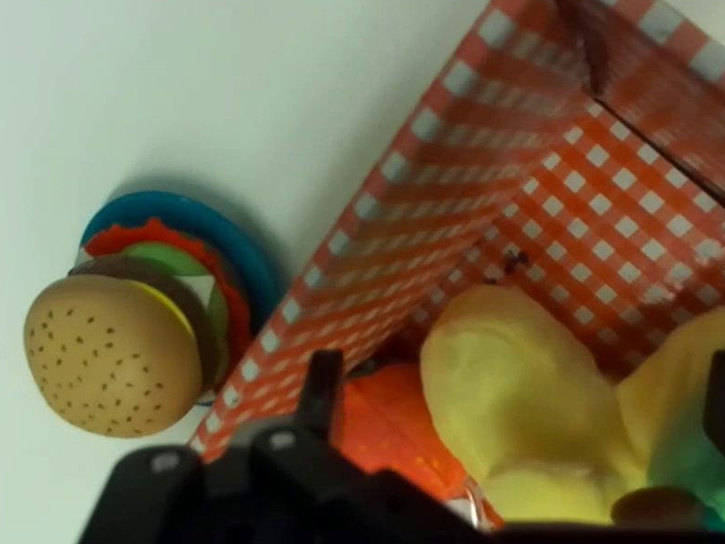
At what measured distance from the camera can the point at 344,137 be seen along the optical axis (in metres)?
0.24

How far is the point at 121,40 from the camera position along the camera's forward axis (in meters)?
0.26

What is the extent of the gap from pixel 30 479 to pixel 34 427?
0.128ft

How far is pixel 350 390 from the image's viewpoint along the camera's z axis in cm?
22.1

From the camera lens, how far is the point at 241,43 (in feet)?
0.80

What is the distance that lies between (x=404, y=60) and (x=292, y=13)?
43mm

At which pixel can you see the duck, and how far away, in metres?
[524,398], 0.183 metres

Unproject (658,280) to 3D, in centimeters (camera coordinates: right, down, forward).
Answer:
(9.2, 0.3, 20.5)

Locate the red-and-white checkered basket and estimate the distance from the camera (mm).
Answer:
(625, 225), 204 mm

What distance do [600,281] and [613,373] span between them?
32mm

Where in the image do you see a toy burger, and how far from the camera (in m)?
[116, 353], 0.226 m

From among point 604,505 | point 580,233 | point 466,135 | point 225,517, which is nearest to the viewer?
point 225,517

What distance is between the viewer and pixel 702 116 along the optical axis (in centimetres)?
12.9

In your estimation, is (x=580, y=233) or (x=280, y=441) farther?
(x=580, y=233)

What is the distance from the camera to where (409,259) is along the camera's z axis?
0.18 m

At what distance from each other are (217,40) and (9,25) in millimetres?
98

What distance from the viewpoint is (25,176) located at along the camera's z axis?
0.31 metres

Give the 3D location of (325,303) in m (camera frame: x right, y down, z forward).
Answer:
(-0.009, 0.007, 0.160)

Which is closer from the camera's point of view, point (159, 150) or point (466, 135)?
point (466, 135)

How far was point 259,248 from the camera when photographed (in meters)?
0.27
